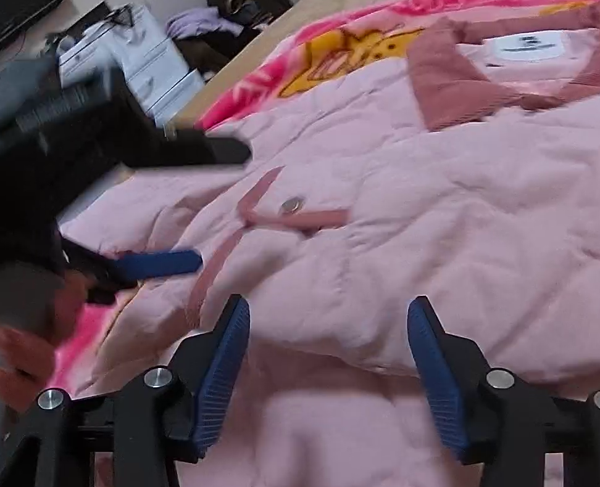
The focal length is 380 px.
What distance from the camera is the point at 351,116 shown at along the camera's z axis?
12.68 inches

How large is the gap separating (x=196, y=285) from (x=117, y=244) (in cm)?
16.7

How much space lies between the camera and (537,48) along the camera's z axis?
10.49 inches

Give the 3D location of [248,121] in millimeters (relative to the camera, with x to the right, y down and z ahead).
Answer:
(-58, -132, 396)

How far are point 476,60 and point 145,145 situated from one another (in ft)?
1.034

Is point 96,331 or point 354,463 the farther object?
point 96,331

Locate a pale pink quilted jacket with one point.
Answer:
[548,207]

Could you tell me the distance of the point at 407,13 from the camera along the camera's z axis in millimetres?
493

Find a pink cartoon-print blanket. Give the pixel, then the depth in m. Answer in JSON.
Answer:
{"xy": [455, 9], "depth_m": 0.453}

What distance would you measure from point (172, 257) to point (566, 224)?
0.713 feet

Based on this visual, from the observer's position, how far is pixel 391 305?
0.524 feet

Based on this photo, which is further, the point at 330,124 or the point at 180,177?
the point at 180,177

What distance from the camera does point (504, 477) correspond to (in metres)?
0.050

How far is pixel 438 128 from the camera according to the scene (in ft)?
0.857

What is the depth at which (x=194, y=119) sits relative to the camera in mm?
671

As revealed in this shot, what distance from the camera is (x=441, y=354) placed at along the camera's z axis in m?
0.090

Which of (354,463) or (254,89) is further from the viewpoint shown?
(254,89)

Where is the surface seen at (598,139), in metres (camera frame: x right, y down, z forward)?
(0.131, -0.043, 0.124)

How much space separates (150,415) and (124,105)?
96mm
